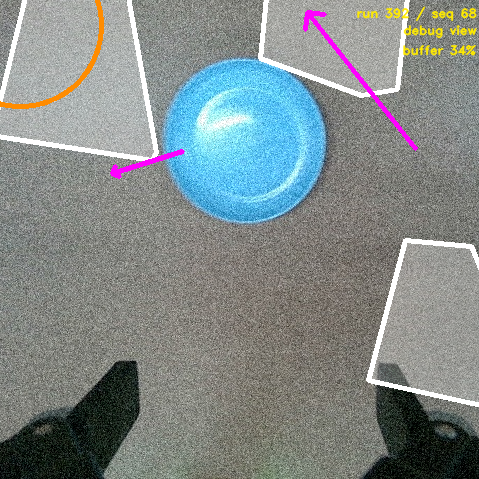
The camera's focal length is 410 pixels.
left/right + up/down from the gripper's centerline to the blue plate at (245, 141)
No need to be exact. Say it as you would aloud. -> left: two inches, then up: six inches
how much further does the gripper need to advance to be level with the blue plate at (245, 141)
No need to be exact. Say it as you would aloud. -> fifteen inches
